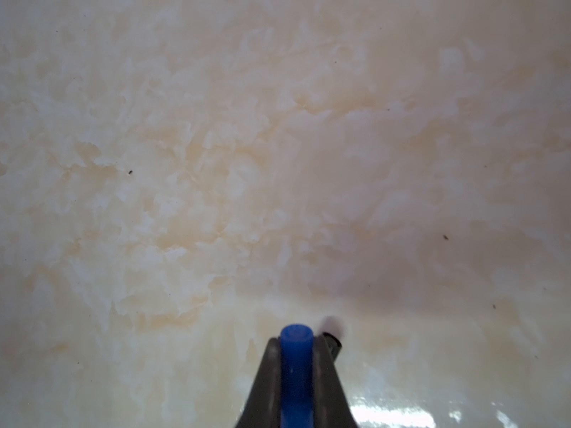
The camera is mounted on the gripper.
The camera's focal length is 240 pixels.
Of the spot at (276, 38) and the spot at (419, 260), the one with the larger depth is the spot at (276, 38).
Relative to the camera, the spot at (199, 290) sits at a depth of 164 mm.
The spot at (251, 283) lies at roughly 155 mm from the camera.
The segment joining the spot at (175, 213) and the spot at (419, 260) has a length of 160 mm.
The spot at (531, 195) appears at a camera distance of 118 mm.
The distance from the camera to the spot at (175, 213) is 174 mm.
